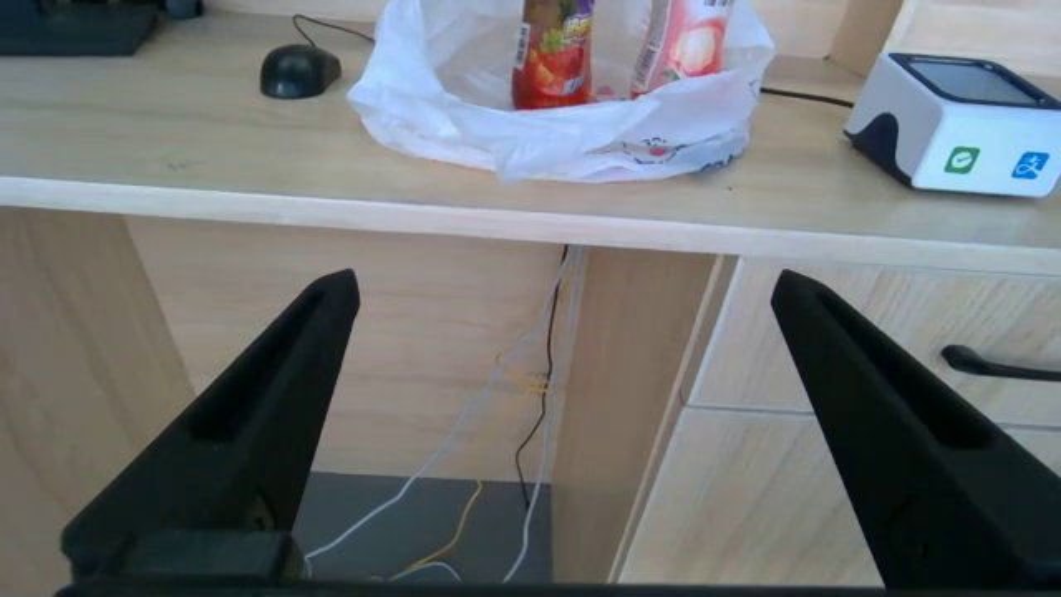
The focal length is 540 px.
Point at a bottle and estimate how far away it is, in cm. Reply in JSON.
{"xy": [551, 75], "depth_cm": 40.7}
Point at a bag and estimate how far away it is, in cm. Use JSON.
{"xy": [428, 97], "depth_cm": 27.7}
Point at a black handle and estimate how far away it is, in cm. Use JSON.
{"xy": [967, 362], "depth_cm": 36.5}
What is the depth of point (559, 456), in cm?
105.7
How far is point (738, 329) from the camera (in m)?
0.363
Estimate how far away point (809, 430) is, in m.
0.428
